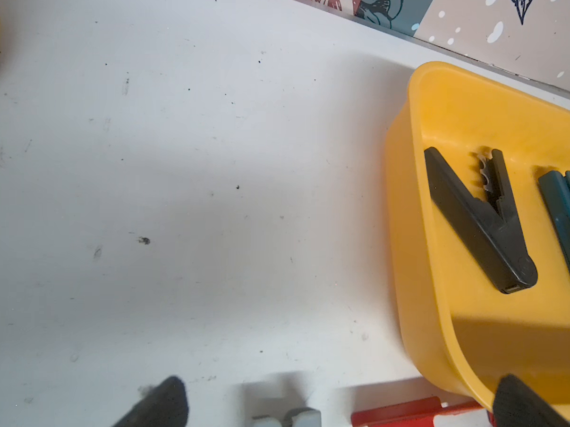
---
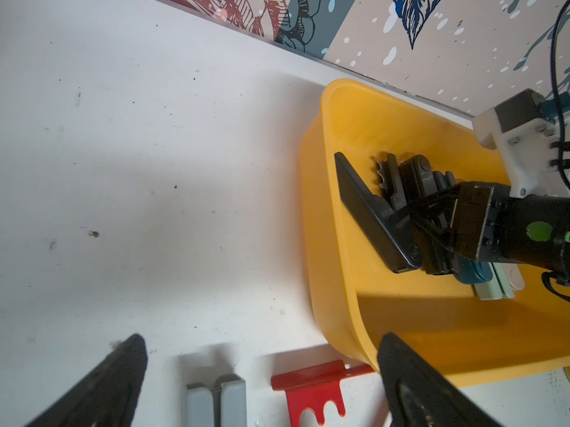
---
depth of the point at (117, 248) Looks like 16.3 cm.
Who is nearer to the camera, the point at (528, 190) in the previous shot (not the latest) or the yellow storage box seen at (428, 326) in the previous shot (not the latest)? The yellow storage box seen at (428, 326) in the previous shot (not the latest) is nearer.
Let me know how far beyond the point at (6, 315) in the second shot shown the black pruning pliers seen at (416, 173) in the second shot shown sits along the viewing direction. It's 18.6 cm deeper.
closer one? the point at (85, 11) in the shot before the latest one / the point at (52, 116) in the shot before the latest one The point at (52, 116) in the shot before the latest one is closest.
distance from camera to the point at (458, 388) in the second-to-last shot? Close to 16.8 cm.
